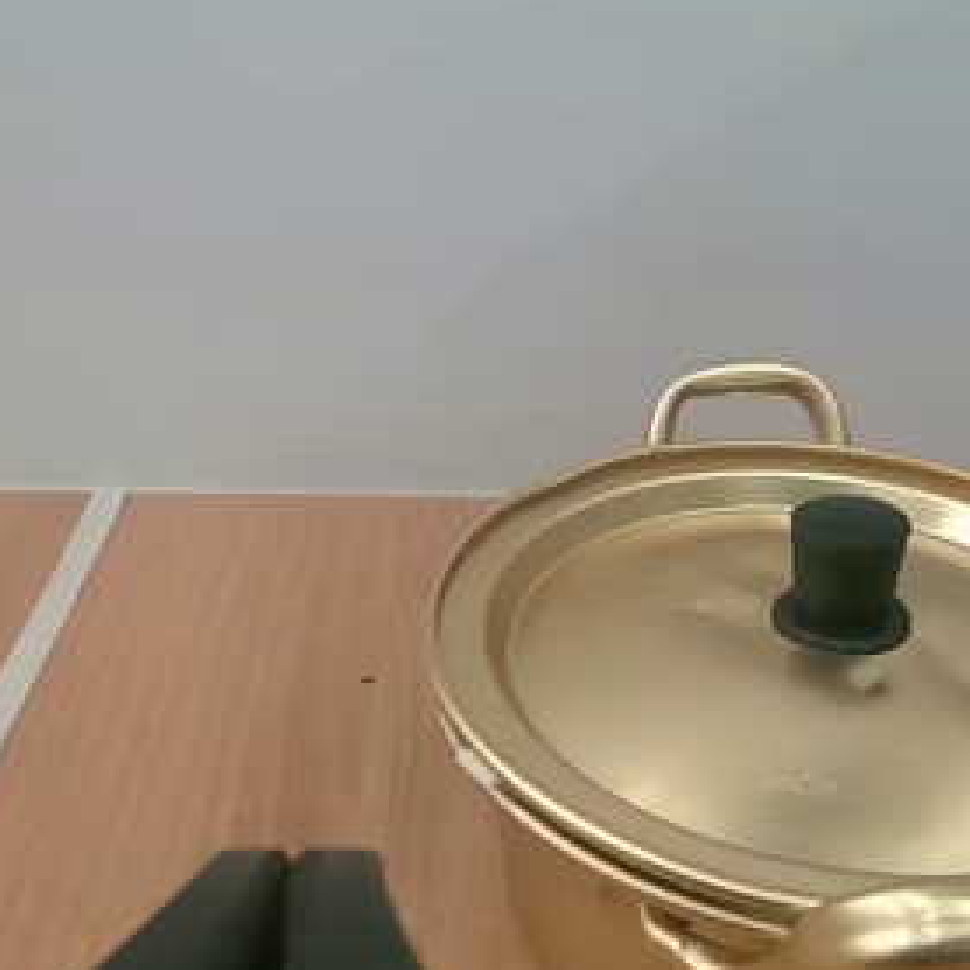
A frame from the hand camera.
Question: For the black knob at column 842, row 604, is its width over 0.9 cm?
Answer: yes

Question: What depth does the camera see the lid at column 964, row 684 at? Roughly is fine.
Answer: 26 cm, roughly.

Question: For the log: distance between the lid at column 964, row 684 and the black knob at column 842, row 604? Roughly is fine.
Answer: That's roughly 3 cm.

